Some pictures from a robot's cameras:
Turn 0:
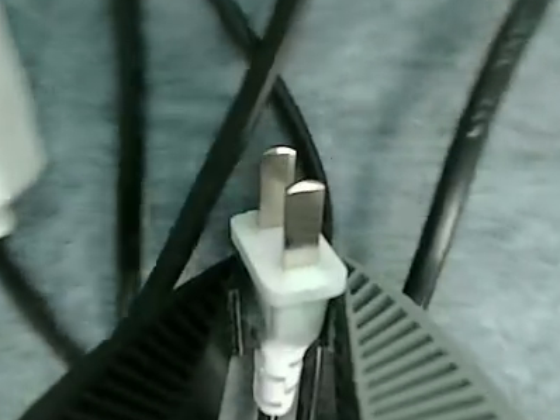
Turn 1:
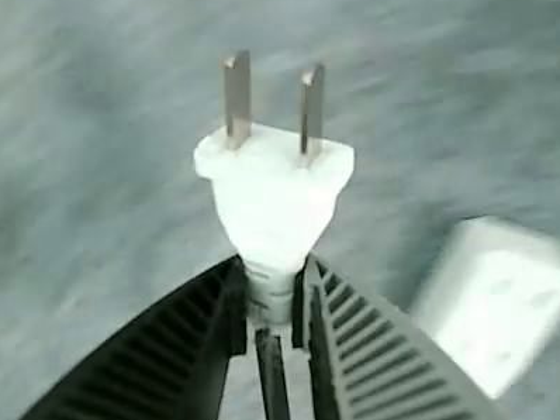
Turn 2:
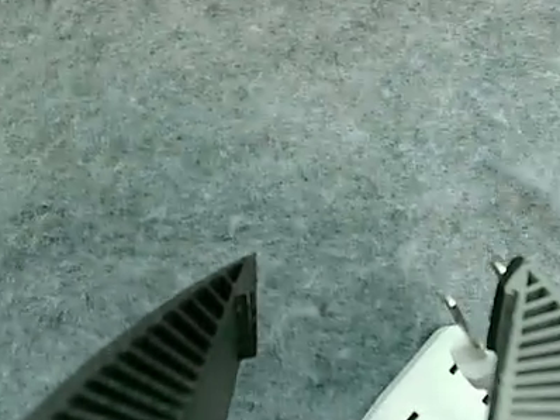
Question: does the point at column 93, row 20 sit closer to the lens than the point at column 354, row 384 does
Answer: no

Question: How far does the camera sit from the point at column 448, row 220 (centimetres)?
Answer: about 21.6 centimeters

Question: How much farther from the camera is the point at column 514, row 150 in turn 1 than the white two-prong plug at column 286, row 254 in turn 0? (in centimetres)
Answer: 5.0 centimeters

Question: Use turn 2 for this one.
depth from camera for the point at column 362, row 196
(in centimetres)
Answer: about 21.9 centimeters

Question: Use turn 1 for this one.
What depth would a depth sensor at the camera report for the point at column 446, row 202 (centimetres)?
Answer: about 16.6 centimeters

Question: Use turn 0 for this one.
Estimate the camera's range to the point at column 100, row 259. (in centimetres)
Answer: about 12.6 centimeters

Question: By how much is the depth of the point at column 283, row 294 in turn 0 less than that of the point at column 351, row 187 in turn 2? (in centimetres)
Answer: 11.4 centimeters

